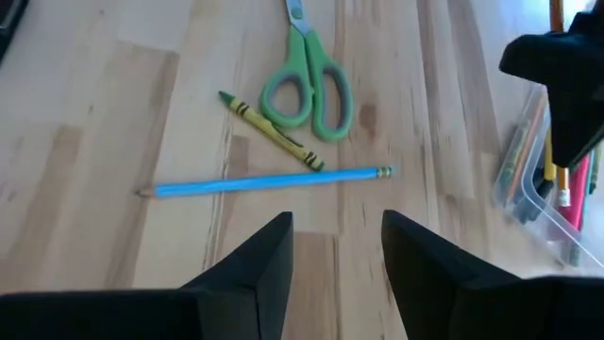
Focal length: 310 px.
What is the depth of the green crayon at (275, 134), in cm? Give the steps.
True span: about 9.4 cm
Opposite edges: (218, 92), (323, 169)
Apparent span = sqrt((323 - 218)^2 + (169 - 92)^2) = 130 px
Depth = focal length * true span / apparent span = 310 * 9.4 / 130 = 22.4 cm
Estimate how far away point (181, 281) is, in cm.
18.0
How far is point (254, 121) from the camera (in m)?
0.22
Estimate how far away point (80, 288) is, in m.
0.16
